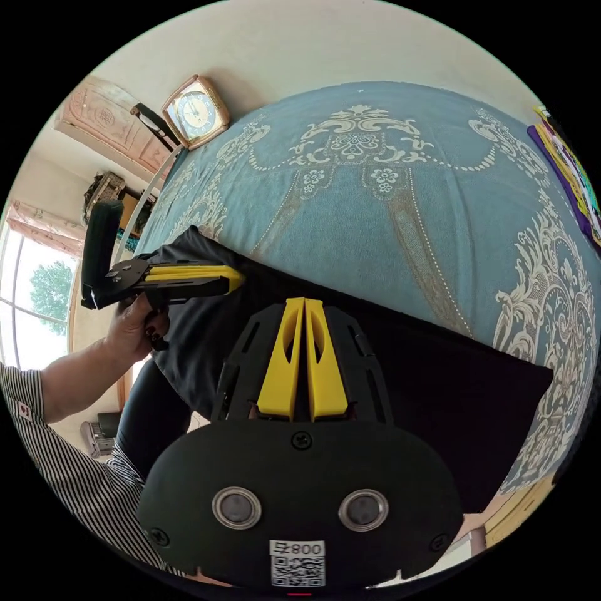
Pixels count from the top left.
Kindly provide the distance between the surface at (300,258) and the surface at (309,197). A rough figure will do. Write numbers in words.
Twelve centimetres.
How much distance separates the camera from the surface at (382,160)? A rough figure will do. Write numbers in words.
Twenty-three centimetres.
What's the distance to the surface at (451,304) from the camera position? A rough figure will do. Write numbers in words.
Sixteen centimetres.
